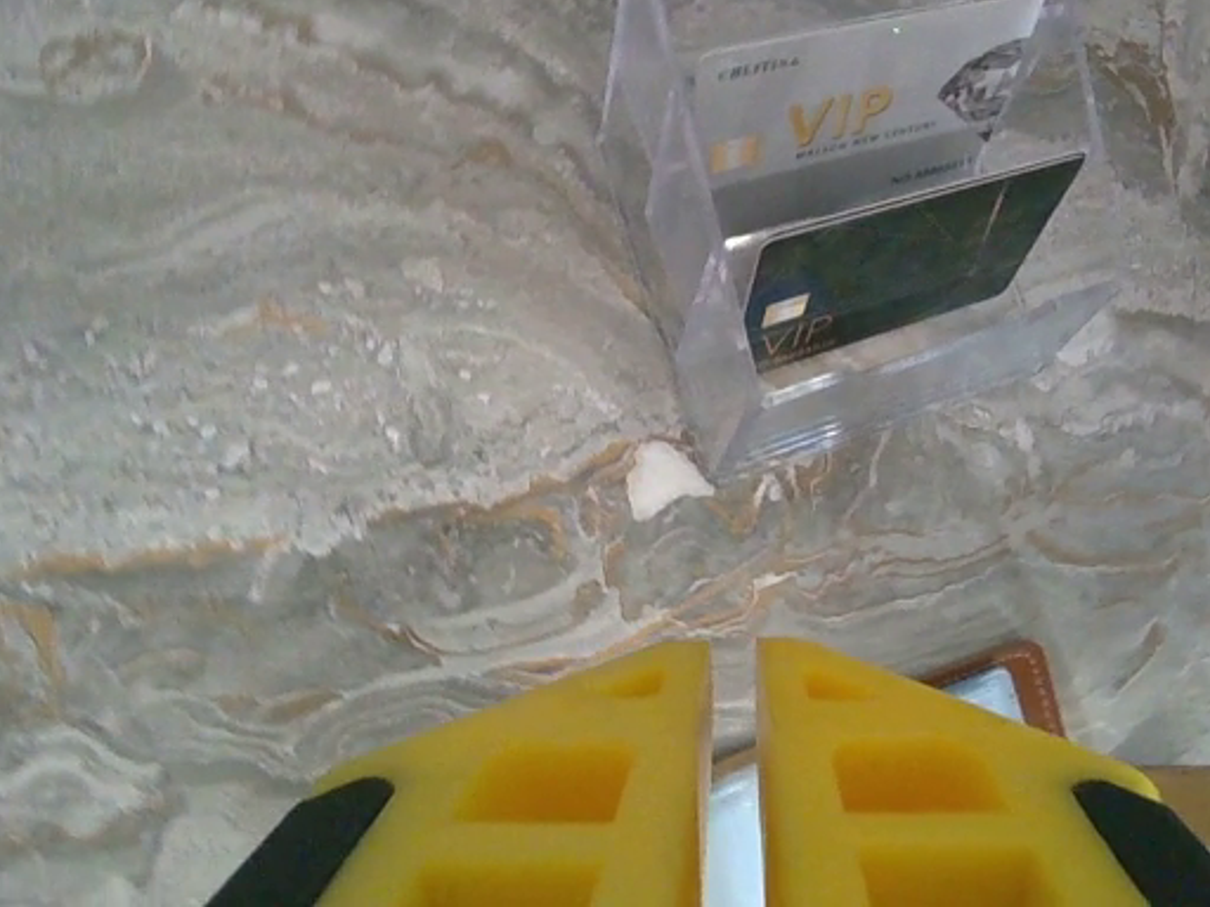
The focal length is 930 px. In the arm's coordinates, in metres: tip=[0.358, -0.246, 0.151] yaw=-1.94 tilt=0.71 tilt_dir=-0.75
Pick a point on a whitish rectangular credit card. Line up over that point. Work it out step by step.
Whitish rectangular credit card: at (880, 105)
Where the gripper would land: (562, 600)
Error right in the picture ≈ 0.062 m
Error up in the picture ≈ 0.110 m
Picture right, in the arm's axes = (cos(yaw), sin(yaw)) = (cos(-1.94), sin(-1.94)) = (-0.361, -0.933)
Picture up, in the arm's axes = (-sin(yaw), cos(yaw)) = (0.933, -0.361)
Move = error right × picture right + error up × picture up = 0.062 × (-0.361, -0.933) + 0.110 × (0.933, -0.361) = (0.080, -0.098) m
New position = tip + move = (0.358, -0.246) + (0.080, -0.098) = (0.438, -0.344) m
Length of the move = √(0.080² + (-0.098)²) = 0.127 m
Lined up to begin with (within 0.02 m)? 0.127 ≥ 0.02, so no
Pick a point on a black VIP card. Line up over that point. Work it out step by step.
Black VIP card: at (847, 279)
Where the gripper would land: (562, 600)
Error right in the picture ≈ 0.058 m
Error up in the picture ≈ 0.072 m
Picture right, in the arm's axes = (cos(yaw), sin(yaw)) = (cos(-1.94), sin(-1.94)) = (-0.361, -0.933)
Picture up, in the arm's axes = (-sin(yaw), cos(yaw)) = (0.933, -0.361)
Move = error right × picture right + error up × picture up = 0.058 × (-0.361, -0.933) + 0.072 × (0.933, -0.361) = (0.046, -0.080) m
New position = tip + move = (0.358, -0.246) + (0.046, -0.080) = (0.404, -0.326) m
Length of the move = √(0.046² + (-0.080)²) = 0.092 m
Lined up to begin with (within 0.02 m)? 0.092 ≥ 0.02, so no
